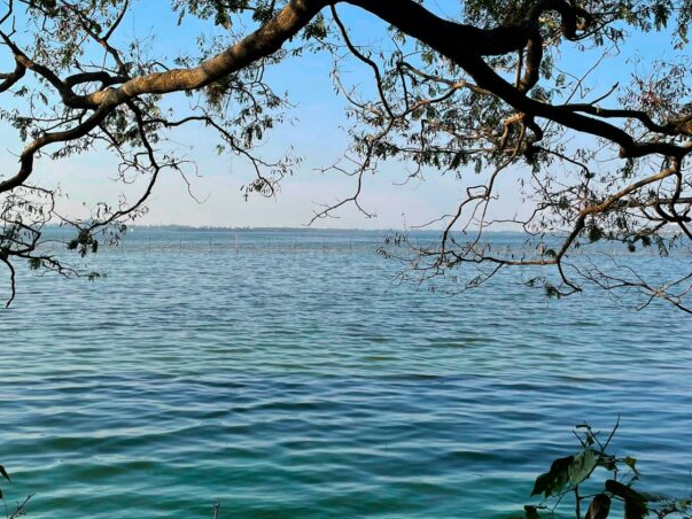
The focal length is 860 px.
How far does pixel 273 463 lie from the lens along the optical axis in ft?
31.8

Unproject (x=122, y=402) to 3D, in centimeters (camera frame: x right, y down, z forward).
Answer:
(-327, 208, 1256)

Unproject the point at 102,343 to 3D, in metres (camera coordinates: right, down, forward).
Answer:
(-5.27, 1.83, 18.57)

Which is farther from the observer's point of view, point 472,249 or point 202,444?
point 202,444

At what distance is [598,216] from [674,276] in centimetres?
4207

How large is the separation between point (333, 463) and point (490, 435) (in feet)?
7.49

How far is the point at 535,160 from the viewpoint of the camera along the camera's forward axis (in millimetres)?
7100

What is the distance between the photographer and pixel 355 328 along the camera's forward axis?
21855mm

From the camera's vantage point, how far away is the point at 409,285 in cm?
3690

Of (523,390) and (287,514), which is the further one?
(523,390)

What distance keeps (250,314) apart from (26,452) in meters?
15.4

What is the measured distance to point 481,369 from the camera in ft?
52.1

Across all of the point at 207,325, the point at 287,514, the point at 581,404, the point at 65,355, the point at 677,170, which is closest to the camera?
the point at 677,170

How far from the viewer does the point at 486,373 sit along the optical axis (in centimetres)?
1536

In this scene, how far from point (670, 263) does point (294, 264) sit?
26441 millimetres

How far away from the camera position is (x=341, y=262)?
57.9 metres

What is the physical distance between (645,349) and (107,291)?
69.4ft

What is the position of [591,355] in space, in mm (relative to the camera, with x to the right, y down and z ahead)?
(4999, 1945, 17705)

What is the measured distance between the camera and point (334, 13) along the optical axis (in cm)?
569

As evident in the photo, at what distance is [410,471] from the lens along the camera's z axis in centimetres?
942

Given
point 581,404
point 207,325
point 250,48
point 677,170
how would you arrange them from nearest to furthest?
point 250,48 → point 677,170 → point 581,404 → point 207,325

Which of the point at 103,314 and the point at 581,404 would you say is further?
the point at 103,314

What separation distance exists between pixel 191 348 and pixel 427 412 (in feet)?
24.4
